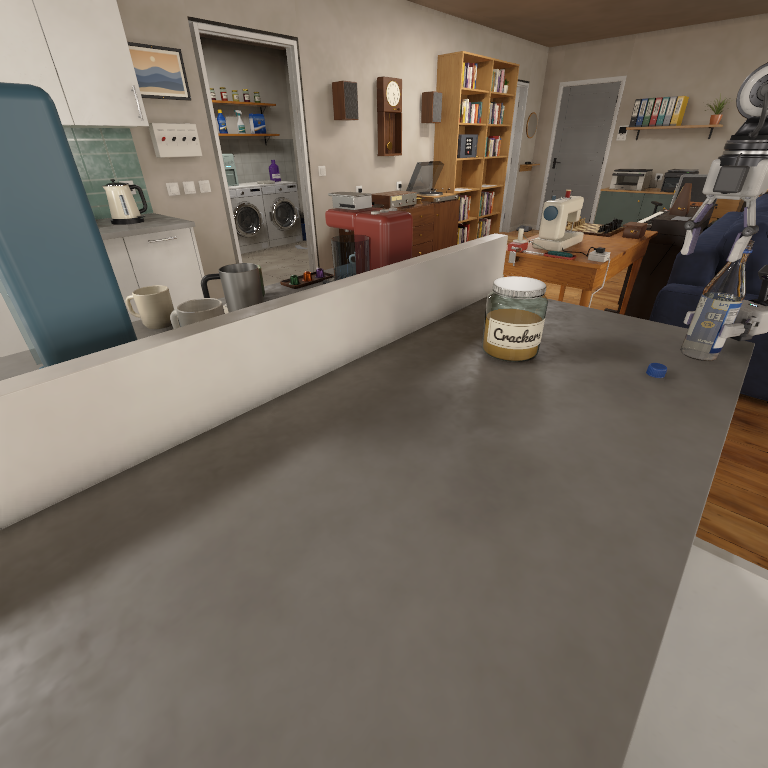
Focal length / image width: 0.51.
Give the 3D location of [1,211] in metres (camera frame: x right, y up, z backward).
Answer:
(-0.507, 0.229, -0.540)

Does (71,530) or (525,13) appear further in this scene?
(525,13)

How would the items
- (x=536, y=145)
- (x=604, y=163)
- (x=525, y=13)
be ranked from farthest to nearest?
(x=536, y=145) > (x=604, y=163) > (x=525, y=13)

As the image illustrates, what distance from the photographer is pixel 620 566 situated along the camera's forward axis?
0.437m

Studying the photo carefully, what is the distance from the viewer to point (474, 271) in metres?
1.120

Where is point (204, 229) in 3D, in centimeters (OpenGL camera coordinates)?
(-141.0, 121.4, -319.8)

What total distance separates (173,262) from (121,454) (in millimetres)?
2359

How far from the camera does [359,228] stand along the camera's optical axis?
111.5 centimetres

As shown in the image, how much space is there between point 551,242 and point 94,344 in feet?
7.876

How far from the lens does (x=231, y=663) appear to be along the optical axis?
0.361 metres

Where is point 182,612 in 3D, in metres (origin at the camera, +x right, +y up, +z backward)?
(-0.199, -0.225, -0.401)

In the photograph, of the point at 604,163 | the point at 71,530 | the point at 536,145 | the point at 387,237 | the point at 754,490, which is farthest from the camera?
the point at 536,145

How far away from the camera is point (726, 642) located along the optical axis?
51.8cm

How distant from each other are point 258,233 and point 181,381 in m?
5.794

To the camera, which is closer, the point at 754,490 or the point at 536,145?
the point at 754,490

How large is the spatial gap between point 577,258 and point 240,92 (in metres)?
5.537

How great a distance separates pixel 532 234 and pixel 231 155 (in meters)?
4.656

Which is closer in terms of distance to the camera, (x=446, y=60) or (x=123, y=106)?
(x=123, y=106)

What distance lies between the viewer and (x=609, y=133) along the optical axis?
581.4 cm

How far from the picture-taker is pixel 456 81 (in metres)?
4.332

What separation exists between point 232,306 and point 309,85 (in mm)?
3399

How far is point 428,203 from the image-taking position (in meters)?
4.460

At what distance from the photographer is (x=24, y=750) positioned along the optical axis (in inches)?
12.24
